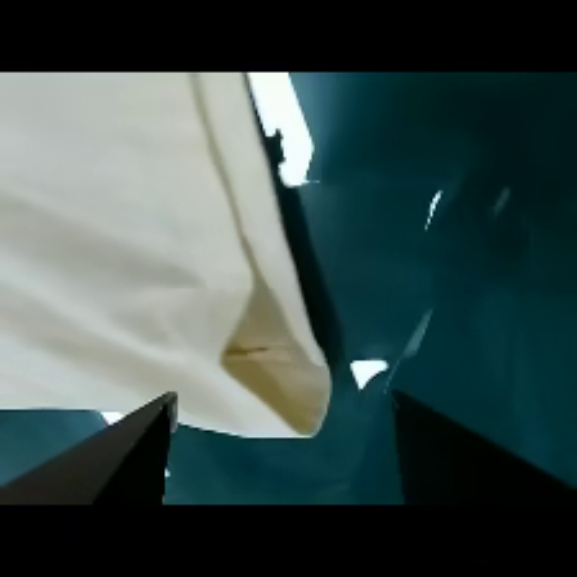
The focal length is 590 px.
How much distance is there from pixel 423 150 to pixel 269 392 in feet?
0.392

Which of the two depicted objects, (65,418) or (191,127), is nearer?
(191,127)

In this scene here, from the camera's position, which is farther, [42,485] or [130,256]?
[130,256]

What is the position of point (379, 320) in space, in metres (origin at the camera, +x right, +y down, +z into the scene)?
(0.047, 0.000, 0.216)

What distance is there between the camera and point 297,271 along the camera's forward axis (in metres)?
0.213

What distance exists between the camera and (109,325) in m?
0.256

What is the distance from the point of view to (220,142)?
7.39 inches

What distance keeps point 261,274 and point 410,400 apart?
80mm

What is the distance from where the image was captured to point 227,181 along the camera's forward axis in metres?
0.196

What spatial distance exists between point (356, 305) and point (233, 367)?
63 millimetres

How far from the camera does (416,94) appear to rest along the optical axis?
0.539 feet

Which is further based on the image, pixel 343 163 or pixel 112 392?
pixel 112 392

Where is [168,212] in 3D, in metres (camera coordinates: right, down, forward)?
(-0.029, -0.039, 0.211)

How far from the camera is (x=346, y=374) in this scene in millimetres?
237

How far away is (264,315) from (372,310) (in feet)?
0.136

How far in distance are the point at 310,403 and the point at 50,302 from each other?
0.121 meters

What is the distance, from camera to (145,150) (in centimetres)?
19.8

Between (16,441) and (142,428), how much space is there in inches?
9.42

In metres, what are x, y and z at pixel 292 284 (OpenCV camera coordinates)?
(0.015, -0.013, 0.214)

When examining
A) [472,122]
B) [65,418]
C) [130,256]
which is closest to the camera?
[472,122]

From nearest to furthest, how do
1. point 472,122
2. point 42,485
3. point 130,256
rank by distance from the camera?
point 42,485 < point 472,122 < point 130,256

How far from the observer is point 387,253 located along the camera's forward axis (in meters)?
0.198

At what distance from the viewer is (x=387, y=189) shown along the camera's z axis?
0.184 metres
